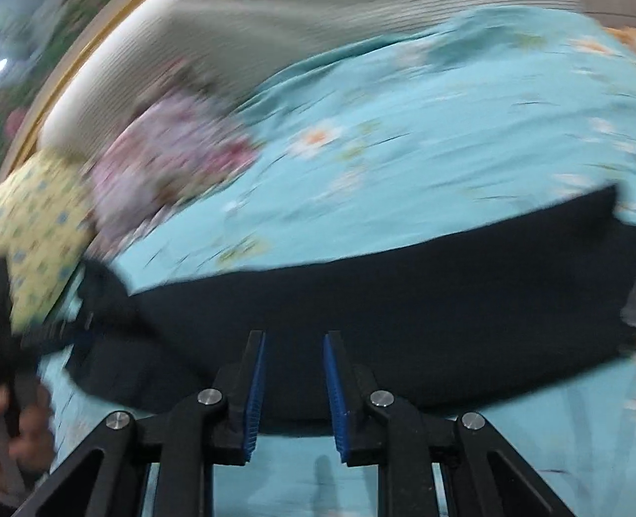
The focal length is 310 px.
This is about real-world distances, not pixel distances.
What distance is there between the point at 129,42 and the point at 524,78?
69.0 cm

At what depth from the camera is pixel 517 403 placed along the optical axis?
122 millimetres

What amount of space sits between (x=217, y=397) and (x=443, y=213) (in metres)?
0.222

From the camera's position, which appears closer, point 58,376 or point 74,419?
point 74,419

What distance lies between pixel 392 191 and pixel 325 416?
0.702ft

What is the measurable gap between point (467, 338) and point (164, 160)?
0.546 meters

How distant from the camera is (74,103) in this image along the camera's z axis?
480 millimetres

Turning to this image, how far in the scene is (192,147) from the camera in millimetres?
487

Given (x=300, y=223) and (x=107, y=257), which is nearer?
(x=300, y=223)

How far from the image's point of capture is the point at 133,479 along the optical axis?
0.165ft

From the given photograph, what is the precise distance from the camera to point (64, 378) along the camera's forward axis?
0.329 m

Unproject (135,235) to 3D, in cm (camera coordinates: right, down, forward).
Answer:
(-36.5, -4.7, 53.5)

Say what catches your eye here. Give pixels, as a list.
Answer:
- pants (396, 292)

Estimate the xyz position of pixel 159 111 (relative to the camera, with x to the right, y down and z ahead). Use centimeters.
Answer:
(-29.7, -28.5, 47.7)

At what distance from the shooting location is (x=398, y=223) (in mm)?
259

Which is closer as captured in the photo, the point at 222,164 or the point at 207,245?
the point at 207,245

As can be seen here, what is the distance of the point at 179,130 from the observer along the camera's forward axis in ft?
1.584

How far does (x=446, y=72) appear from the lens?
0.388 m
